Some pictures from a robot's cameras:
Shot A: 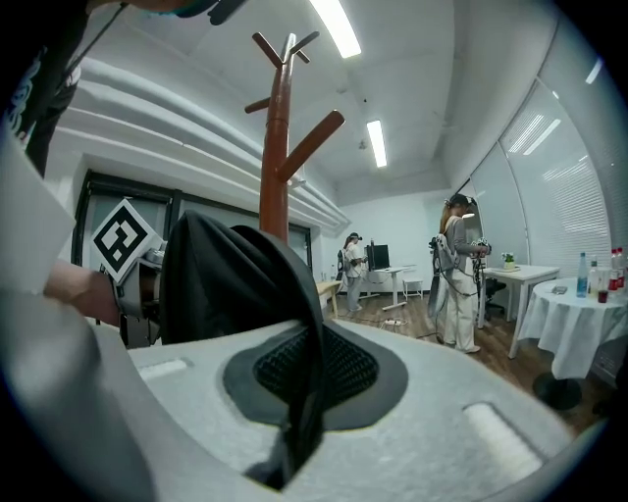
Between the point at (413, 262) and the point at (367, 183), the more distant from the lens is the point at (367, 183).
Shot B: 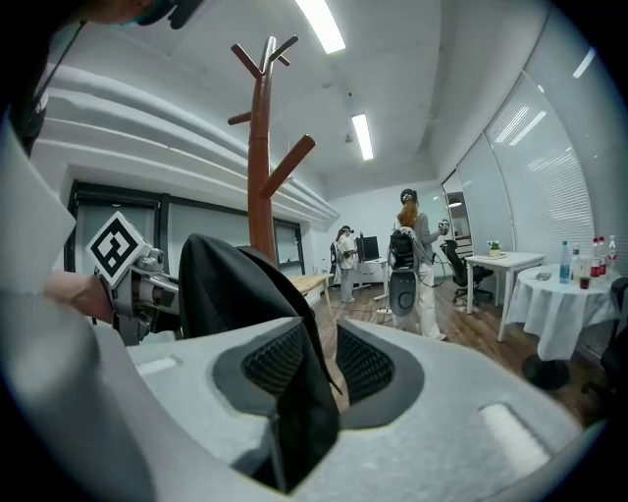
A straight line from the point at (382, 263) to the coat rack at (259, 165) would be 3.07 m long.
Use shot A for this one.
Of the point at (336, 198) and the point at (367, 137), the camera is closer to the point at (367, 137).
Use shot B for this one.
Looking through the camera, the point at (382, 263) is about 2.87 m away.
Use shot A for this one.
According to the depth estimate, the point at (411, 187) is 3.43 m from the camera.
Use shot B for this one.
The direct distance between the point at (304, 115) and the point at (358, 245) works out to 2.62 m.
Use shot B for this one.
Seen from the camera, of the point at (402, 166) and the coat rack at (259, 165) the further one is the point at (402, 166).
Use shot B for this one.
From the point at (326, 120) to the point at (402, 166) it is 2.49 m.
